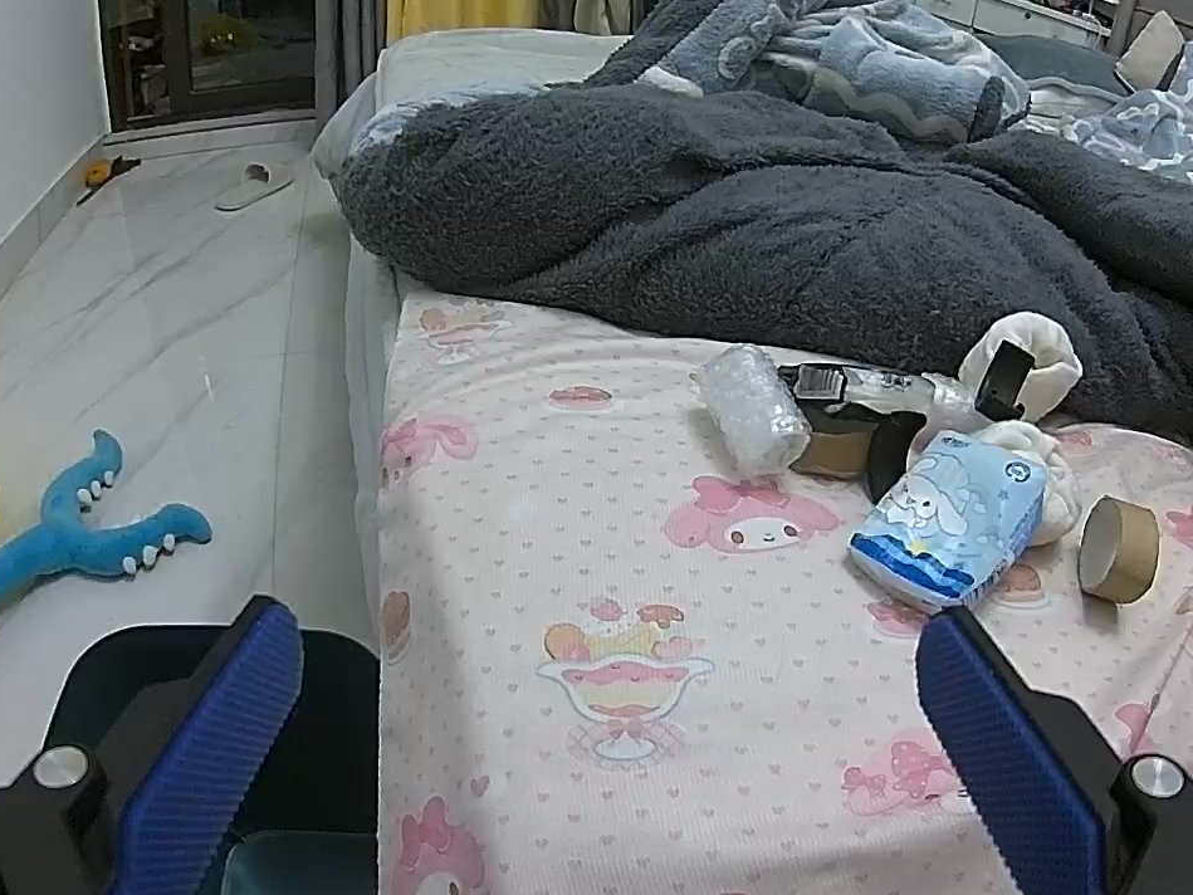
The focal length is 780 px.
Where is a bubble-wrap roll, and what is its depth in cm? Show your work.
Position in the image: (748, 406)
Endpoints: (715, 431), (789, 394)
Span in the image = √((789 - 715)² + (431 - 394)²) = 83 px
Physical span ≈ 3.6 cm
Distance = focal length · physical span / span in the image = 780 · 3.6 / 83 = 33.8 cm
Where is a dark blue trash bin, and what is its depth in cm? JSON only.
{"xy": [307, 773], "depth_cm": 52.1}
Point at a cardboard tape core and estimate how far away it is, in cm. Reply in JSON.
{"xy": [1120, 549], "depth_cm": 26.0}
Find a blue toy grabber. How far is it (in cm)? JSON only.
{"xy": [20, 563], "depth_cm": 70.5}
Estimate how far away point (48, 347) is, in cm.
114.9
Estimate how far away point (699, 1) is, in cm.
67.4
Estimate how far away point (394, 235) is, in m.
0.45
